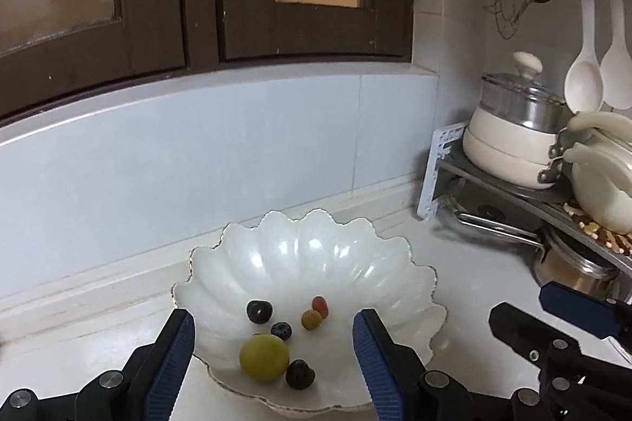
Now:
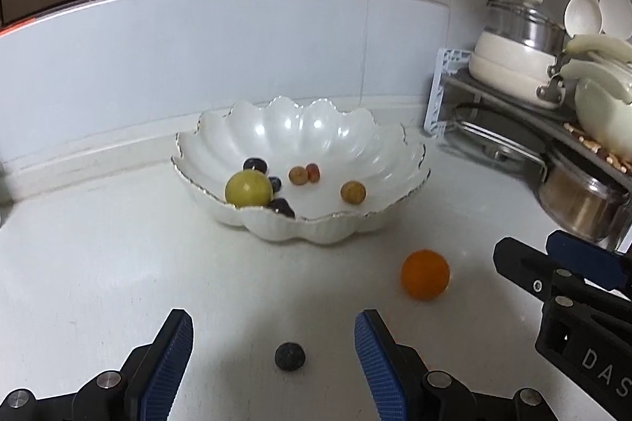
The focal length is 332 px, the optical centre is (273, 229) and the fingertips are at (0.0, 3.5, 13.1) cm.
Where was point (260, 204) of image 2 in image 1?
[280, 376]
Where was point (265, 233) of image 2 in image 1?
[287, 409]
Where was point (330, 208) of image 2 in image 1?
[344, 350]
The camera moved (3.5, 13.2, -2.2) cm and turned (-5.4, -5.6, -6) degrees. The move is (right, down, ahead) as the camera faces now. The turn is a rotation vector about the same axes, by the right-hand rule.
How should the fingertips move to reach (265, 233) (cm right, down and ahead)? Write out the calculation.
Match in image 1: (287, 409)
Lens distortion: too large to triangulate
Depth ≈ 29.0 cm
Right of the camera = (x - centre x) × depth / focal length = (265 - 273) × 29.0 / 332 = -0.7 cm
Down from the camera = (y - centre y) × depth / focal length = (233 - 229) × 29.0 / 332 = 0.3 cm
From the fingertips = (right, down, depth) - fingertips = (-0.7, 0.3, 29.0) - (0.0, 3.5, 13.1) = (-0.7, -3.2, 15.9) cm
Between the fingers? no
